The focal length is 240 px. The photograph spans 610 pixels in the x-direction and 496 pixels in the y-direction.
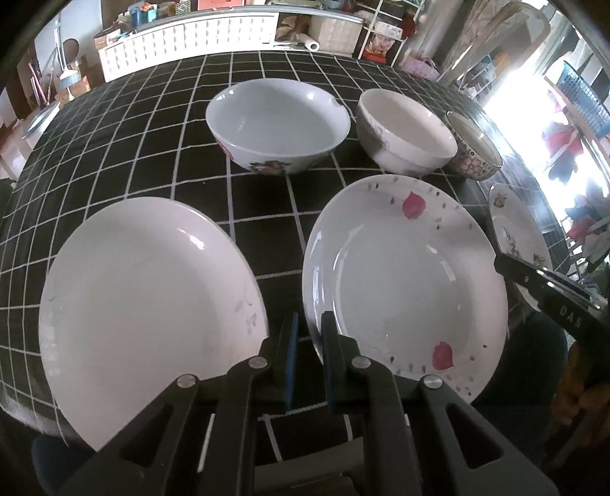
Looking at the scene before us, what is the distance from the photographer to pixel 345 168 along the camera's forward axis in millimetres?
217

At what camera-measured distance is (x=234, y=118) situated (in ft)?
0.550

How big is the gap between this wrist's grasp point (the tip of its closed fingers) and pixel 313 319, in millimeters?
15

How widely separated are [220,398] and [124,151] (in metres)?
0.263

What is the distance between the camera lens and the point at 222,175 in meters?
0.186

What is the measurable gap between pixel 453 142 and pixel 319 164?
15.1 cm

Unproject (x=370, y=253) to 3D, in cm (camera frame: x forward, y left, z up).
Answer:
(17.6, -4.9, 0.1)

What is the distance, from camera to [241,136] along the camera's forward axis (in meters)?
0.175

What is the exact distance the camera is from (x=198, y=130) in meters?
0.204

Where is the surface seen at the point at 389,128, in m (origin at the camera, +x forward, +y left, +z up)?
(0.227, -0.093, 0.143)

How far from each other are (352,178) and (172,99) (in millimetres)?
262

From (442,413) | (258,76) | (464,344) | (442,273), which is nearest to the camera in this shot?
(442,413)

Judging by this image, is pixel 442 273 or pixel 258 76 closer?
pixel 442 273

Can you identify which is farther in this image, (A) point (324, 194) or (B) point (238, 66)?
(B) point (238, 66)

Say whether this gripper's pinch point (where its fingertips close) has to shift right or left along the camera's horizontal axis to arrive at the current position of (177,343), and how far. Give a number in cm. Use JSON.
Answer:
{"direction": "left", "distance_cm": 8.2}

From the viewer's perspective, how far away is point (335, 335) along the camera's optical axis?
96 mm

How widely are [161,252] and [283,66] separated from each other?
0.358 meters

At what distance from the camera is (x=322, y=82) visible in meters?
0.291

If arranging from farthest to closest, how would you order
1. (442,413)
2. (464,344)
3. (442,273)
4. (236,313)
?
(442,273)
(464,344)
(236,313)
(442,413)

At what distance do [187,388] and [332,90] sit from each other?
373mm

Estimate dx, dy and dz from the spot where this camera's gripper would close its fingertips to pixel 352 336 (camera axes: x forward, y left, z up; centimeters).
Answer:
(1.9, -3.0, -2.1)

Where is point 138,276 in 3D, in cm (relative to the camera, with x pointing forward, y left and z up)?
(12.9, 11.6, -1.5)

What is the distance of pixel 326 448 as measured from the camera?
0.384ft

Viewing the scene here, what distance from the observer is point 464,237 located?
176 millimetres

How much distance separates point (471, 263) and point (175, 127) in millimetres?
332

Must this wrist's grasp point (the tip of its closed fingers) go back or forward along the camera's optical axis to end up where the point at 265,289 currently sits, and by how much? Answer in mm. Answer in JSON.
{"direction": "forward", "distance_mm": 24}

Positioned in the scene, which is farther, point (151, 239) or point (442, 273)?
point (442, 273)
